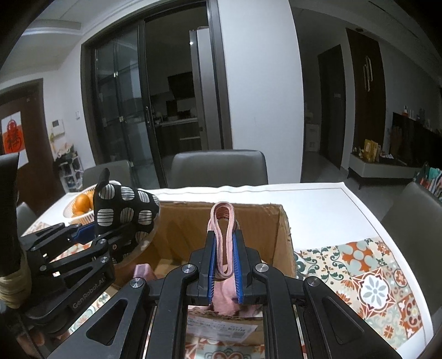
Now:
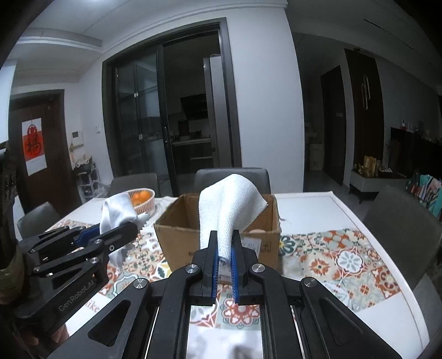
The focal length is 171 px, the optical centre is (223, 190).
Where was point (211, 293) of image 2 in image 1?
on the gripper
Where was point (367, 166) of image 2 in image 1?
[368, 150]
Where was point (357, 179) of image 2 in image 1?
[357, 163]
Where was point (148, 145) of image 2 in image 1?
[132, 128]
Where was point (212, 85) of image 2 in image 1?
[199, 59]
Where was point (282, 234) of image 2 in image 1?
hidden
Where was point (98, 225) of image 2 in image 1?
moved
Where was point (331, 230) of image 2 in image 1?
[350, 242]
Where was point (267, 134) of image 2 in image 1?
[261, 111]
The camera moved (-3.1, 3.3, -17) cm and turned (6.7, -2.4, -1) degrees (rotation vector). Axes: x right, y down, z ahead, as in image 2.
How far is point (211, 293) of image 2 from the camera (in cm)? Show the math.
Same point in image 1: it moves with the camera, so can't triangulate
Depth by eye ≈ 6.5 cm
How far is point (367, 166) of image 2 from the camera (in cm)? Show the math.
Same point in image 1: (368, 150)
Lens distortion: too large to triangulate
Depth by eye ≈ 169.1 cm
